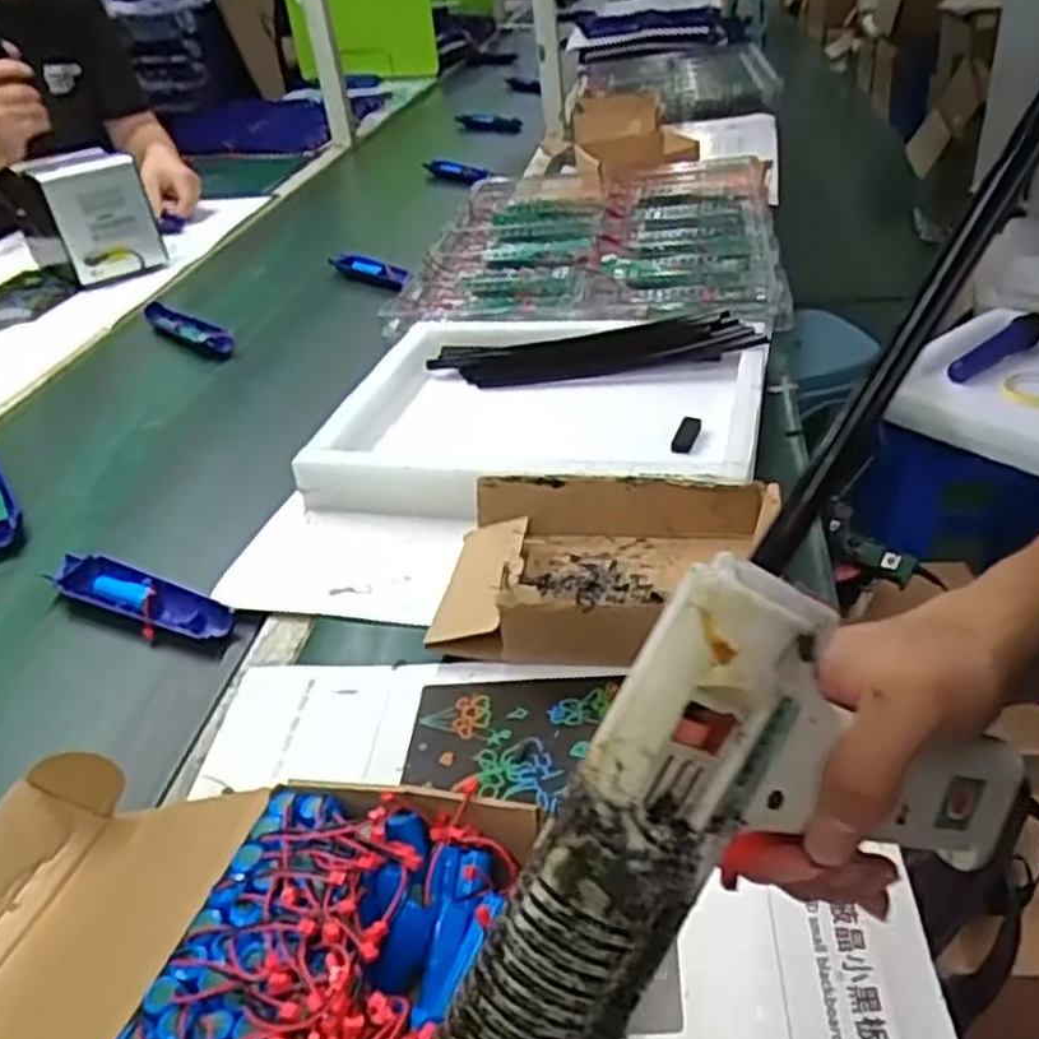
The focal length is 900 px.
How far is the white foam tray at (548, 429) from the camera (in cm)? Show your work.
Edge pixels: (298, 453), (756, 450)
Physical span ≈ 40.4 cm
Span in pixels = sqrt((756 - 298)^2 + (453 - 450)^2) = 458 px
Depth = focal length * physical span / span in pixels = 900 * 40.4 / 458 = 79.4 cm
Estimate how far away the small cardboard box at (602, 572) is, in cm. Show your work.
Edge pixels: (425, 644), (778, 486)
Physical span ≈ 25.8 cm
Span in pixels = sqrt((778 - 425)^2 + (644 - 486)^2) = 387 px
Depth = focal length * physical span / span in pixels = 900 * 25.8 / 387 = 60.0 cm
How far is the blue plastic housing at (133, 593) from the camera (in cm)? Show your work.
Edge pixels: (59, 569), (228, 637)
Physical span ≈ 13.0 cm
Span in pixels = sqrt((228 - 59)^2 + (637 - 569)^2) = 182 px
Depth = focal length * physical span / span in pixels = 900 * 13.0 / 182 = 64.3 cm
